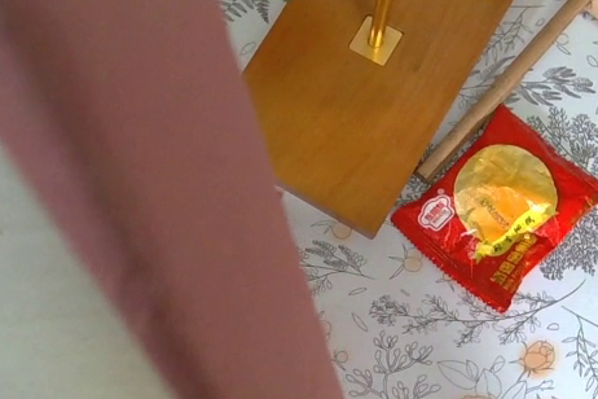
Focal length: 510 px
What's the minimum gripper opening that fits around the red-yellow packet (centimetres)?
Answer:
roughly 10.0 centimetres
What's the distance from my viewpoint to the wooden board at (350, 125) (centimetres)?
Answer:
About 30.2 centimetres.
How far does the camera sit from the red-yellow packet (centimetres)?
Answer:
The camera is 29.4 centimetres from the red-yellow packet.
